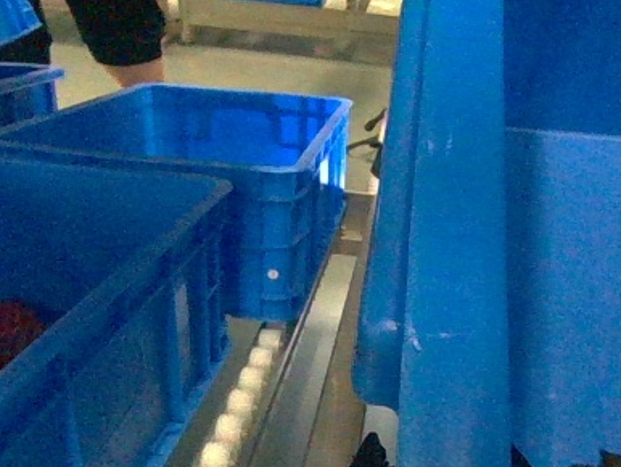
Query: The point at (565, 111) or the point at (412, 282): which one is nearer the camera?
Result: the point at (412, 282)
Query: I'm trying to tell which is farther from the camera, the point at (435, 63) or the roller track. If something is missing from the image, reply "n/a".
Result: the roller track
